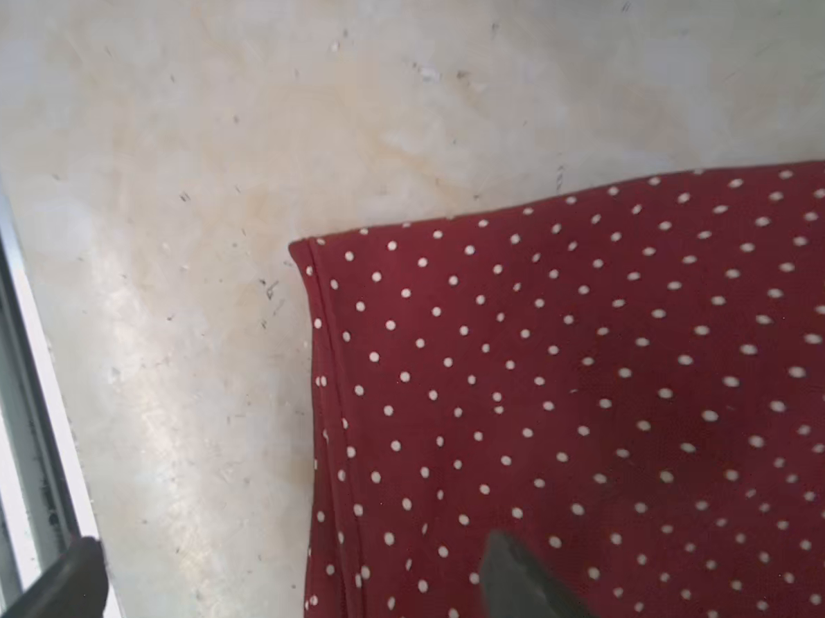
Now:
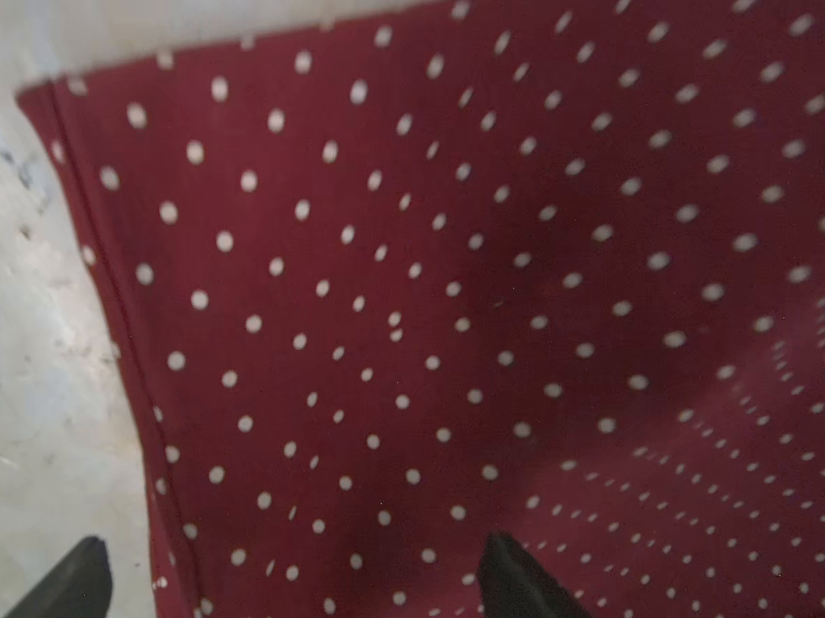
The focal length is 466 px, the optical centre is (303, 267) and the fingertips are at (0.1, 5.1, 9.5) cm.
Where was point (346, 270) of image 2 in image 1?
[462, 354]
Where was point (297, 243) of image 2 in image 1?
[432, 331]
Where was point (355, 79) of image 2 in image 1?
[467, 244]
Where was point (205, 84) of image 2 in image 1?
[384, 243]
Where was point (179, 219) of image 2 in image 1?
[366, 310]
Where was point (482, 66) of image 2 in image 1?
[545, 240]
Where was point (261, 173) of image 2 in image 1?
[413, 289]
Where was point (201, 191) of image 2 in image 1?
[379, 296]
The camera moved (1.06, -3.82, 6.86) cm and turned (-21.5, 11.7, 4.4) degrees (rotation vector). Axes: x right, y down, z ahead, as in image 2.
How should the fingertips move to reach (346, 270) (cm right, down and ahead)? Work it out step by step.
Same point in image 1: (462, 354)
Lens distortion: small, but non-square pixels can throw off triangulation
Estimated depth ≈ 11.4 cm
Right of the camera = (x - centre x) · depth / focal length = (346 - 303) · 11.4 / 466 = 1.1 cm
Down from the camera = (y - centre y) · depth / focal length = (270 - 267) · 11.4 / 466 = 0.1 cm
Offset = (right, down, depth) - fingertips = (1.1, 0.1, 11.4) - (0.1, 5.1, 9.5) = (1.0, -5.0, 1.9) cm
Between the fingers? no
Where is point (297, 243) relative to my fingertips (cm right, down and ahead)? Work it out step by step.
Same point in image 1: (432, 331)
Lens distortion: small, but non-square pixels can throw off triangulation
Estimated depth ≈ 11.0 cm
Right of the camera = (x - centre x) · depth / focal length = (297 - 303) · 11.0 / 466 = -0.1 cm
Down from the camera = (y - centre y) · depth / focal length = (243 - 267) · 11.0 / 466 = -0.6 cm
Offset = (right, down, depth) - fingertips = (-0.1, -0.6, 11.0) - (0.1, 5.1, 9.5) = (-0.2, -5.7, 1.5) cm
Between the fingers? no
